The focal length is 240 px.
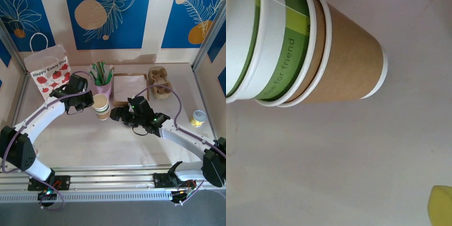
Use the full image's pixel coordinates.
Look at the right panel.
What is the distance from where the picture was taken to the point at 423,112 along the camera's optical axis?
0.23 metres

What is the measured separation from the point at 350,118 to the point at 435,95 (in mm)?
96

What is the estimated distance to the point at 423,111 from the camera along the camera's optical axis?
0.23m

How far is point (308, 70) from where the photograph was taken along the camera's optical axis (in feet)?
0.46

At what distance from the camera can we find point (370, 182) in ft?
0.83

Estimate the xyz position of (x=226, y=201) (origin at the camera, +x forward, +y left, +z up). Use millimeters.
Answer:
(451, 220, -175)

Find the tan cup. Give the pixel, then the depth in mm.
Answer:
(346,64), 163 mm

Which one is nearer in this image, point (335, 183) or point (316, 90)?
point (316, 90)

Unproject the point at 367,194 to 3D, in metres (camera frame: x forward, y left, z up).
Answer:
(0.256, -0.030, -0.086)

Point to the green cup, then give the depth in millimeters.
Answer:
[279,45], 123 millimeters

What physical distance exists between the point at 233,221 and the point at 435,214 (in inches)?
17.35

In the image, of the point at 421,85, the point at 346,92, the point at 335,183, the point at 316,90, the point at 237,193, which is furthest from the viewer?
the point at 237,193

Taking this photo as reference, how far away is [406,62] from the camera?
0.781 ft

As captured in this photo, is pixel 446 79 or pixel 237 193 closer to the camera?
pixel 446 79

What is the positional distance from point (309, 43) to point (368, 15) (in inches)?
6.25

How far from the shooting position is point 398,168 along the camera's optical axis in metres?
0.24

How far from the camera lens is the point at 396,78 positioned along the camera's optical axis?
9.59 inches

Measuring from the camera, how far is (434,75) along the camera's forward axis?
220mm

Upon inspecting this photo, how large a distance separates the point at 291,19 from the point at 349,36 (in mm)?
47
